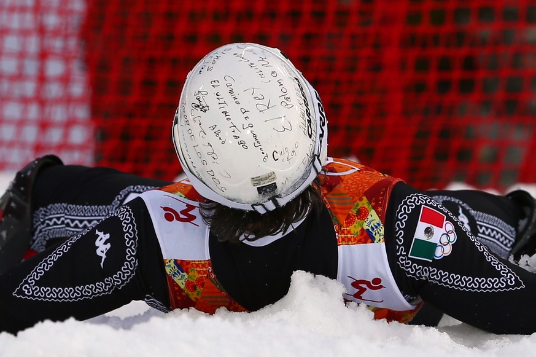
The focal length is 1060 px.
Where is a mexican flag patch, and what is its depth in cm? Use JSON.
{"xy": [431, 236], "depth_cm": 169.5}
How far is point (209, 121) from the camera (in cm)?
165.9
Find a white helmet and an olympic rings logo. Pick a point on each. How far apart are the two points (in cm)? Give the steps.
White helmet: at (249, 128), depth ~ 163.3 cm
Olympic rings logo: at (446, 241), depth ~ 169.2 cm
Difference across the image ~ 35.9 cm
Depth difference = 169.2 - 163.3 = 5.9 cm
Distance = sqrt(difference across the image**2 + depth difference**2) = sqrt(35.9**2 + 5.9**2) = 36.4 cm
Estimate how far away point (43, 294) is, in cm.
173.5
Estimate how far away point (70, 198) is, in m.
2.161
